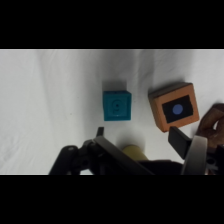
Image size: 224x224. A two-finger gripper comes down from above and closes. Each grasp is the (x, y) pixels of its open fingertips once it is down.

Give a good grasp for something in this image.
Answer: [[99, 104], [133, 104]]

